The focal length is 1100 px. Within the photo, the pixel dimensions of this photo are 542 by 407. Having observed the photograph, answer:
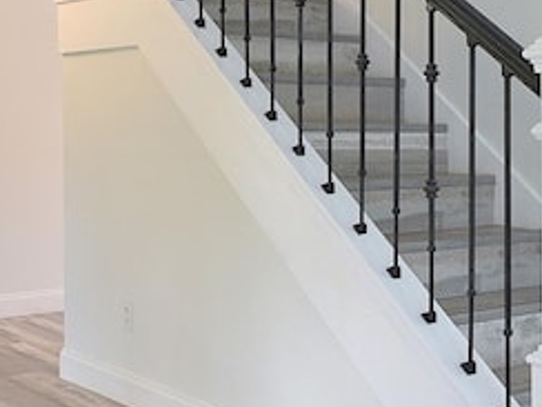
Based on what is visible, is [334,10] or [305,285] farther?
[334,10]

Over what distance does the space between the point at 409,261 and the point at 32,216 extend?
372cm

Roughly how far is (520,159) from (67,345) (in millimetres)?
2265

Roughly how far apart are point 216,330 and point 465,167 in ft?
3.89

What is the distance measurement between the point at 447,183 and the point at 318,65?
76 centimetres

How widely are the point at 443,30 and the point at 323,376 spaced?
161cm

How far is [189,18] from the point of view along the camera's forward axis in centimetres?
414

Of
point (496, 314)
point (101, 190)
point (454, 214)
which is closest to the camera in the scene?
point (496, 314)

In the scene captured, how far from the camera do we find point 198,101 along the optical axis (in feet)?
13.3

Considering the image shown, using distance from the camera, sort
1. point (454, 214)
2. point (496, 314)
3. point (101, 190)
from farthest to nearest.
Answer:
1. point (101, 190)
2. point (454, 214)
3. point (496, 314)

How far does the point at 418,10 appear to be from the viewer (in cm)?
453

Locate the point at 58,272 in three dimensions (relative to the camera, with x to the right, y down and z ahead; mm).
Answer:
(-1303, 418, 6875)

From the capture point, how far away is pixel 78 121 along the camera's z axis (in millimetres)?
4939

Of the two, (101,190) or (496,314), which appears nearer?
(496,314)

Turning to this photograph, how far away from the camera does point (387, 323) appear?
3.22 meters

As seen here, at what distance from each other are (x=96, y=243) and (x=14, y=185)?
199 cm

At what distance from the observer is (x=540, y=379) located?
277cm

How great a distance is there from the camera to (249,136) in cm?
376

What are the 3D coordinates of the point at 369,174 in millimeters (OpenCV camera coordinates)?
(360, -106, 3989)

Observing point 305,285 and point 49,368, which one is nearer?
point 305,285

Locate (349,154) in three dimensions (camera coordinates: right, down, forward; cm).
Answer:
(29, -18, 399)

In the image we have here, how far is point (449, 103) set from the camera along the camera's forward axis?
14.5 ft

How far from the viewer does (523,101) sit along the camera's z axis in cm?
402
